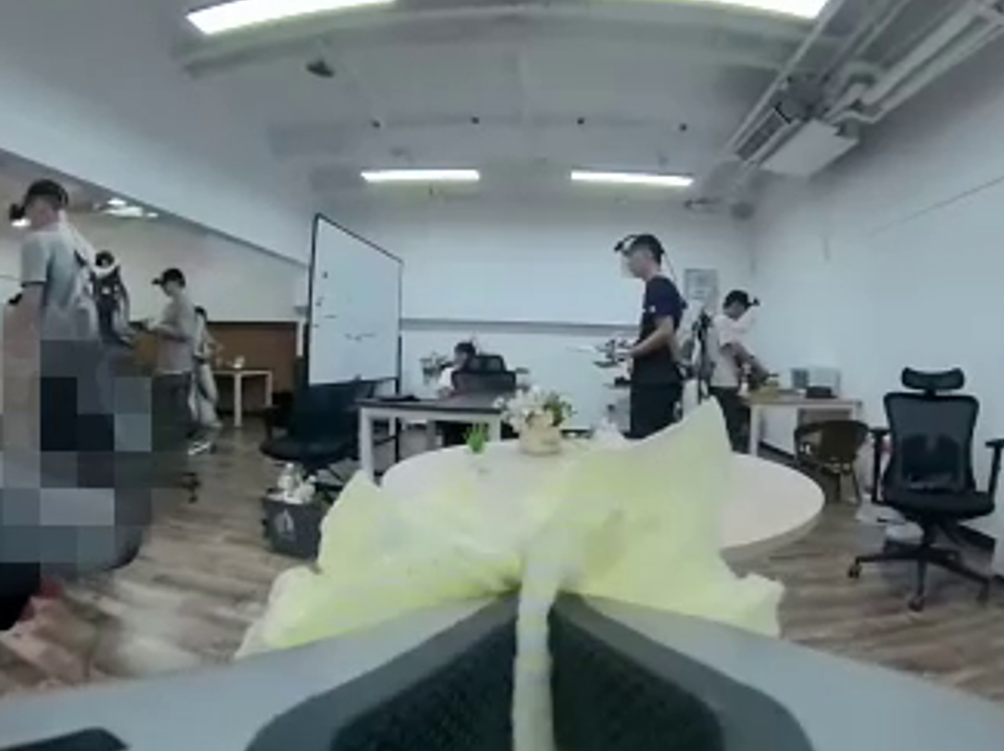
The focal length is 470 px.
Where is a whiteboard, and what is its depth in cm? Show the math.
Pixel: (353, 276)
Edges: (351, 377), (358, 235)
Apparent size = sqrt((358 - 351)**2 + (377 - 235)**2) = 142 px
True size ~ 90.4 cm
Depth = focal length * true size / apparent size = 470 * 90.4 / 142 = 299.2 cm
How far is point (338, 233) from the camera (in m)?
2.56
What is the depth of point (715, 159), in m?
4.65
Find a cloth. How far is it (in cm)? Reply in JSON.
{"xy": [622, 523], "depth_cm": 11.4}
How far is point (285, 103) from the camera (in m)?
4.14
